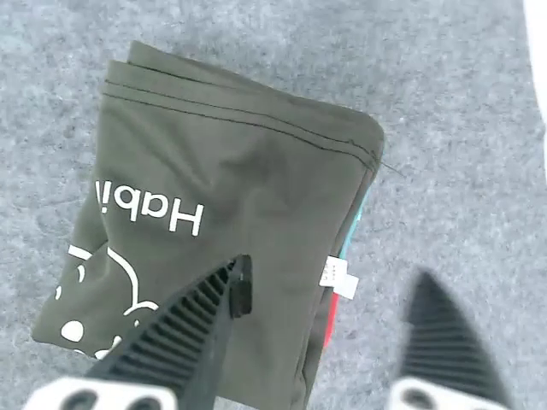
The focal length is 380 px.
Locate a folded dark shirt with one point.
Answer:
(223, 206)

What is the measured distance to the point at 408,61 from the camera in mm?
334

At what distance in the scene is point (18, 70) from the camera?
25.6cm

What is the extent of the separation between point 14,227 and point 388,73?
305 mm

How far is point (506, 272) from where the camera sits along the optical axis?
1.192ft

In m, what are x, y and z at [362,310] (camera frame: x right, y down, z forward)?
(0.068, 0.089, 0.325)

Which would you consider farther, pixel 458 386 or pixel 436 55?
pixel 436 55

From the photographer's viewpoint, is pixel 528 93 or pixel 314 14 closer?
pixel 314 14

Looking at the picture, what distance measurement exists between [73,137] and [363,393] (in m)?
0.300

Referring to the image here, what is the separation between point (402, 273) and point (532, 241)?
14.2 cm

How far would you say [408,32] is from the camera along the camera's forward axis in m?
0.334

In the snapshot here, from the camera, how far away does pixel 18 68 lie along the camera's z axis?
10.06 inches

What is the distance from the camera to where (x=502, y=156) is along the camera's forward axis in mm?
361

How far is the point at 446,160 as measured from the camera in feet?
1.131

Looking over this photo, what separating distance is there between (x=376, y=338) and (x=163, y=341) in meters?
0.274

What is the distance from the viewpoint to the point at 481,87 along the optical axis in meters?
0.354

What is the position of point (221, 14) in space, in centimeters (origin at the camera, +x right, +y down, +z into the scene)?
(-4.5, -14.3, 29.1)

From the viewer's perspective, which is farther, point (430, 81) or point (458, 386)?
point (430, 81)
